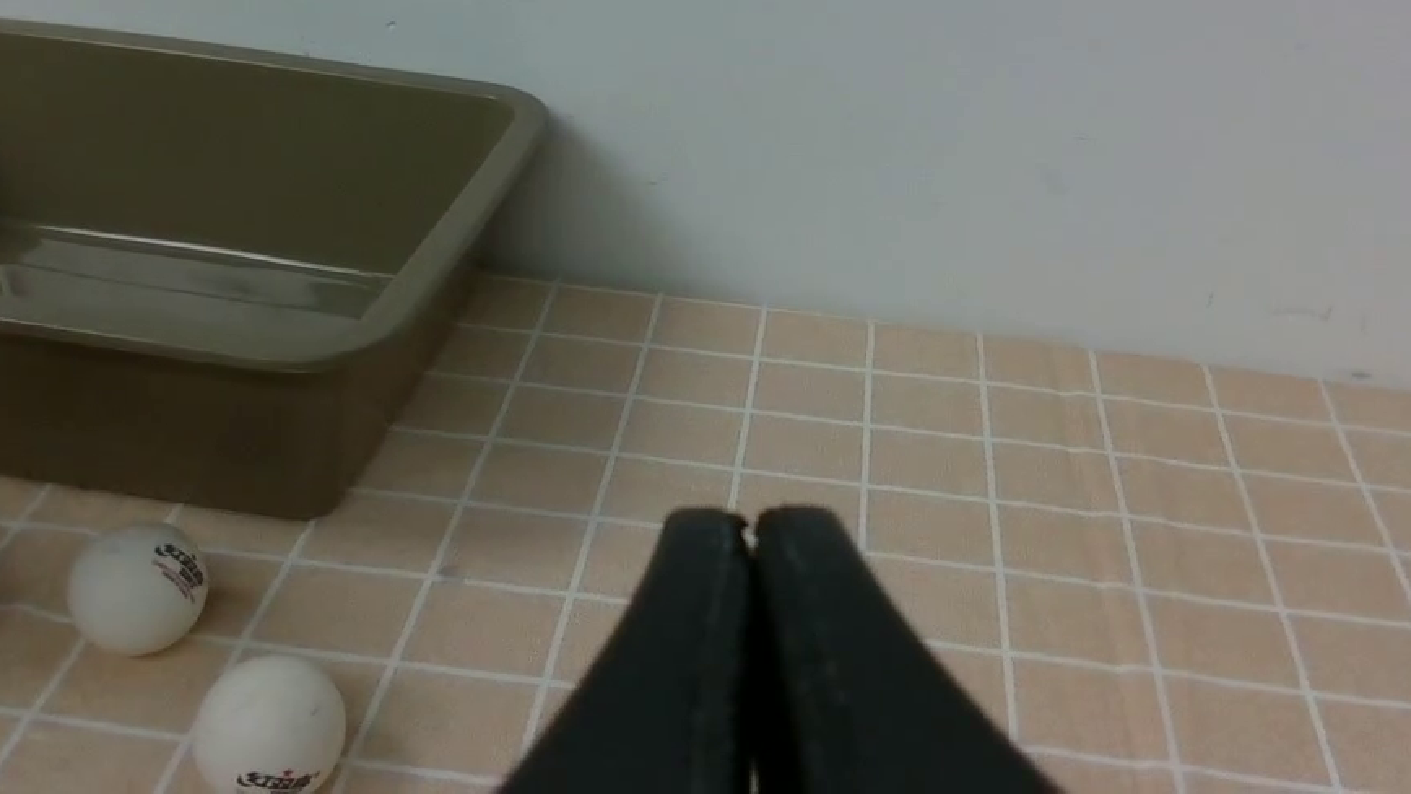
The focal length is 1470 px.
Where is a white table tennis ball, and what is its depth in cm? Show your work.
Position in the image: (140, 576)
Edge pixels: (138, 524), (138, 654)
Size in the image = 654 - 524 = 130 px
Real size ≈ 3.8 cm
Distance from the camera = focal length * real size / size in the image = 1470 * 3.8 / 130 = 43.0 cm
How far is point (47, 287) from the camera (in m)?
0.645
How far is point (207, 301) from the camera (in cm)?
64.4
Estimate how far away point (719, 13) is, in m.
0.610
